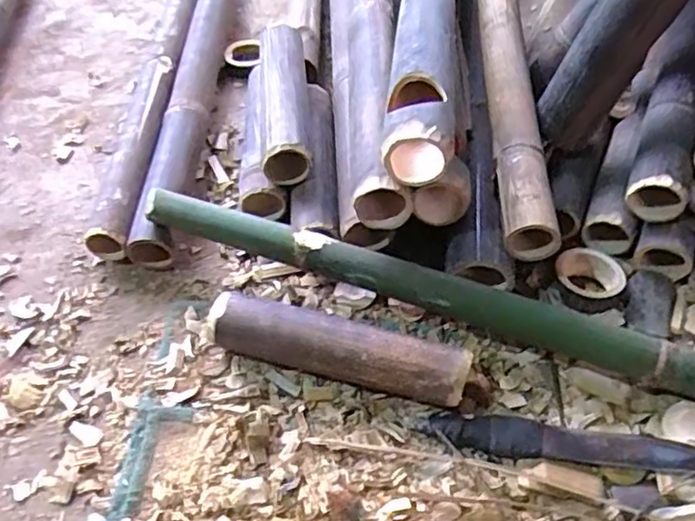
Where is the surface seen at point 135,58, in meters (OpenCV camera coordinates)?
(-0.337, -0.320, 0.965)

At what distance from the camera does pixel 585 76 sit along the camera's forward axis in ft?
2.210

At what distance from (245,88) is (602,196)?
1.719ft

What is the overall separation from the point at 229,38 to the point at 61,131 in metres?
0.304

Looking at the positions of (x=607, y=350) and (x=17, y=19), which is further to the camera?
(x=17, y=19)

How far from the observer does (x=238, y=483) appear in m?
0.558

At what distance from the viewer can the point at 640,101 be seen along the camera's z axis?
797 mm

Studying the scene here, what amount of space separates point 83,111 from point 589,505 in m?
0.819

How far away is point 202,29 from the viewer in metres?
0.912

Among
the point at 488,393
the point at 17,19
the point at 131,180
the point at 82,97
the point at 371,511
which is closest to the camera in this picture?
the point at 371,511

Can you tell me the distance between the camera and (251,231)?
640 mm

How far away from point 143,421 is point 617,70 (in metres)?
0.618

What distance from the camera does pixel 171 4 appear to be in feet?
3.264

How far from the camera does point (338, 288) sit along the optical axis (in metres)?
0.690

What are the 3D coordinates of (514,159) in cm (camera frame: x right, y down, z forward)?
(17.7, -10.7, 65.1)

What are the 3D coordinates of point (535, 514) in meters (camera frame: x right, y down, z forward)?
(0.166, 0.225, 0.543)

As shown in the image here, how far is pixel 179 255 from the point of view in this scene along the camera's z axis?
2.416ft

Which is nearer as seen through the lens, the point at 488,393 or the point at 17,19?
the point at 488,393

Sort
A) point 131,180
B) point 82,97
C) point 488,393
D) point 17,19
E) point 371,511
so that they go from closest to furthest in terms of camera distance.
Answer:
point 371,511
point 488,393
point 131,180
point 82,97
point 17,19

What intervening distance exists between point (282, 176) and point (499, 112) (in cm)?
26.1

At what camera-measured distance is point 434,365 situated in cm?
56.9

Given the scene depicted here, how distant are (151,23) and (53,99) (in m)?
0.218

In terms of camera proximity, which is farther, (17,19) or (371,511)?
(17,19)
